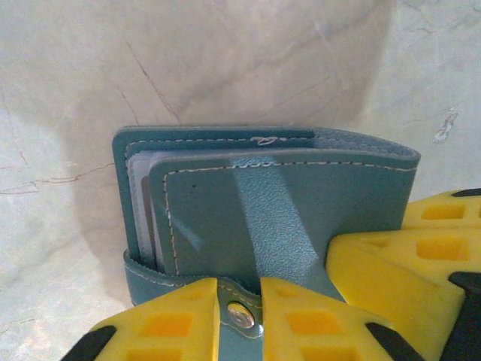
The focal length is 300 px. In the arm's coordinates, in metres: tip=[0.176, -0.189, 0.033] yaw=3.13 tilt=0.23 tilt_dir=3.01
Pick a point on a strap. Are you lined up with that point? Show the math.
Strap: at (240, 312)
Spot straight below the gripper: (238, 293)
Error right in the picture ~ -0.001 m
Error up in the picture ~ 0.003 m
Picture right, in the arm's axes = (cos(yaw), sin(yaw)) = (cos(3.13), sin(3.13)) = (-1.000, 0.012)
Picture up, in the arm's axes = (-sin(yaw), cos(yaw)) = (-0.012, -1.000)
Move = error right * picture right + error up * picture up = -0.001 * (-1.000, 0.012) + 0.003 * (-0.012, -1.000) = (0.001, -0.003) m
New position = tip + move = (0.176, -0.189) + (0.001, -0.003) = (0.177, -0.192) m
Length of the move = sqrt(0.001**2 + (-0.003)**2) = 0.003 m
Lined up (within 0.02 m)? 0.003 < 0.02, so yes
